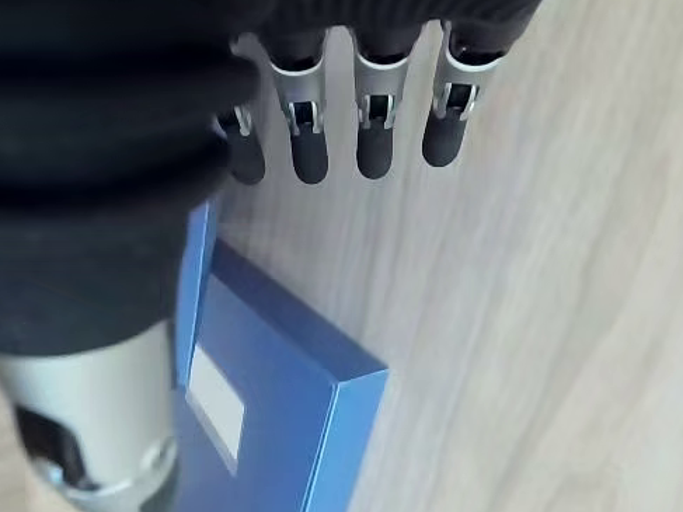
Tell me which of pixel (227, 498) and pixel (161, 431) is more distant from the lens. My answer is pixel (227, 498).
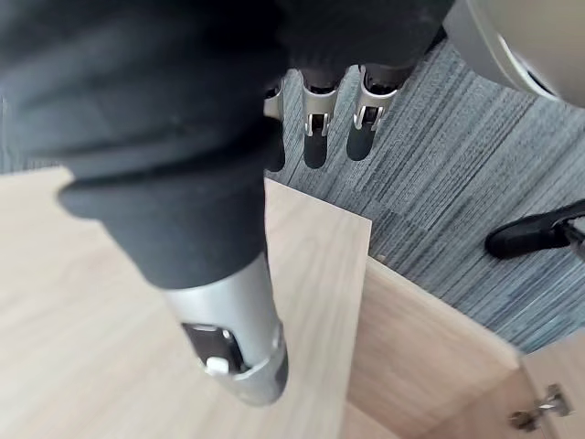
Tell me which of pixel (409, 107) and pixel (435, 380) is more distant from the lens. My answer is pixel (435, 380).
